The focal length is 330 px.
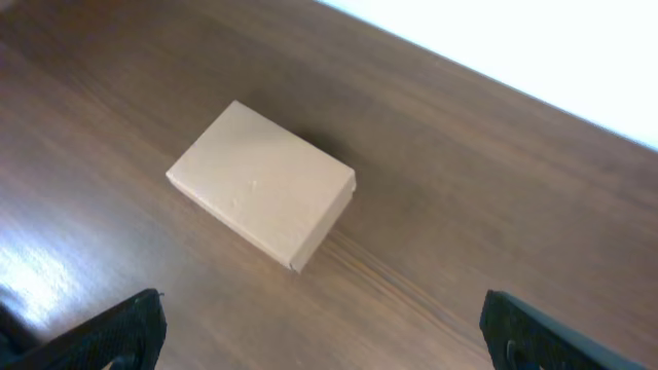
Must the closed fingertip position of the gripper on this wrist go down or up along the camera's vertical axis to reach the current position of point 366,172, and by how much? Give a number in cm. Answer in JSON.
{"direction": "up", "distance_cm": 5.3}

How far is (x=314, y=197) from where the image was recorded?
401 mm

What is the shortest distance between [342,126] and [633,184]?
45.5cm

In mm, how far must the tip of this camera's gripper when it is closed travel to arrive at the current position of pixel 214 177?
353

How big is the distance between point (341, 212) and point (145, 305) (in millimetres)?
421

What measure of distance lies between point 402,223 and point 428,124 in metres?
0.18

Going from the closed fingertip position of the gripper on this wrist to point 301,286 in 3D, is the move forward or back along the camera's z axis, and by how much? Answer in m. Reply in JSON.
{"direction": "forward", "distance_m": 0.364}

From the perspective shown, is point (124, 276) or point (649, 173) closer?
point (124, 276)

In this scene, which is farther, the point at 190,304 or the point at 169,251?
the point at 169,251

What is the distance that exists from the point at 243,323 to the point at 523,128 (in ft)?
1.74

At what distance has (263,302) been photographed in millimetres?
452

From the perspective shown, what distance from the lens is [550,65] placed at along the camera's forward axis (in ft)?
1.70

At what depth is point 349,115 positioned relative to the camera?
571 millimetres

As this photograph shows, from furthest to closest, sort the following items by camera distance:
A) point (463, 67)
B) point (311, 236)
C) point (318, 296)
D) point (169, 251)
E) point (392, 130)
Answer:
point (463, 67), point (392, 130), point (169, 251), point (318, 296), point (311, 236)

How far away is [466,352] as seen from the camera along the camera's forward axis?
0.42 metres

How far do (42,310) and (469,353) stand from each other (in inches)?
22.67

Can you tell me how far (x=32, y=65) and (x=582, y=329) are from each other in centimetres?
101.7

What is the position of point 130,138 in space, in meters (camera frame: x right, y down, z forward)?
(-0.336, -0.078, 0.568)

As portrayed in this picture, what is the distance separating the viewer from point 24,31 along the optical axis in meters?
0.68

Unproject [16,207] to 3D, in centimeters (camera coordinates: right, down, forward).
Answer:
(-48.8, 3.7, 52.2)

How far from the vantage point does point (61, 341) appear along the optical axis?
64mm

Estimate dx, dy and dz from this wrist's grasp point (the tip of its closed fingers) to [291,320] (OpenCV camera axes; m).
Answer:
(-0.046, 0.146, 0.347)

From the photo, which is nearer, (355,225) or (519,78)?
(355,225)

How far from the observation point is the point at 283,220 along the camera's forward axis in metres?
0.39

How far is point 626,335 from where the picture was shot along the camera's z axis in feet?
1.38

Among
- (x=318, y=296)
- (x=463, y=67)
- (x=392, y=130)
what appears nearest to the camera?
(x=318, y=296)

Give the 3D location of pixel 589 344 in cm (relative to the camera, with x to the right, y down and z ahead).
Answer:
(5.1, 3.1, 6.4)
